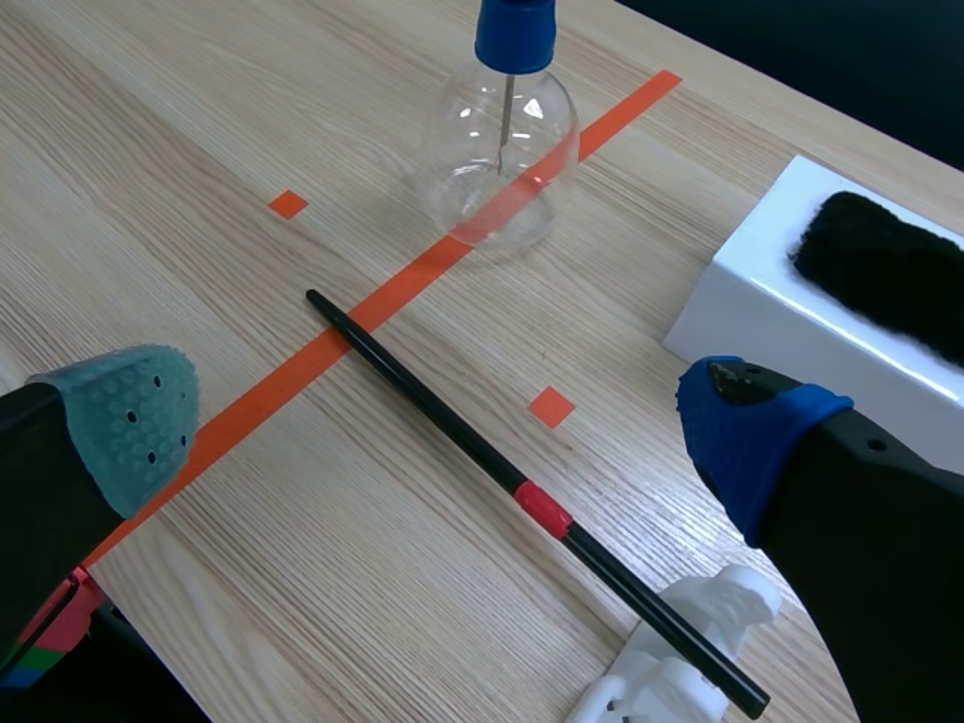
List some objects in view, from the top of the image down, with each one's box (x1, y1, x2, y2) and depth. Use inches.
clear glass flask: [416, 0, 578, 249]; 12.4 in
white box: [664, 157, 964, 473]; 11.1 in
black fuzzy brush: [791, 191, 964, 366]; 10.7 in
black stick: [306, 289, 770, 718]; 8.8 in
white plastic holder: [566, 565, 782, 723]; 8.8 in

